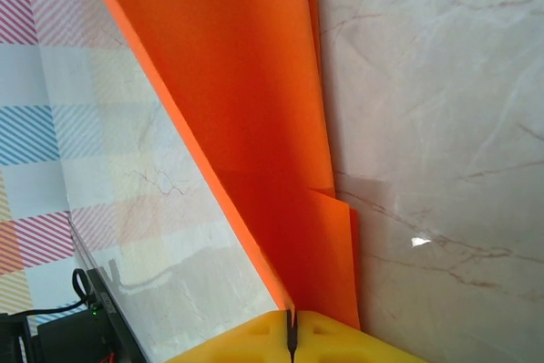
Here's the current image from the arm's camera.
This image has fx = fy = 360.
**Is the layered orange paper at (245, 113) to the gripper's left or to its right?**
left

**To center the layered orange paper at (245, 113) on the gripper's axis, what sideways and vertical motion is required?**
left by 1.2 centimeters, up by 5.2 centimeters

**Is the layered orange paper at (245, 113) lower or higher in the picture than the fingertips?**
higher

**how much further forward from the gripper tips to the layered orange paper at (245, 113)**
2.0 centimeters

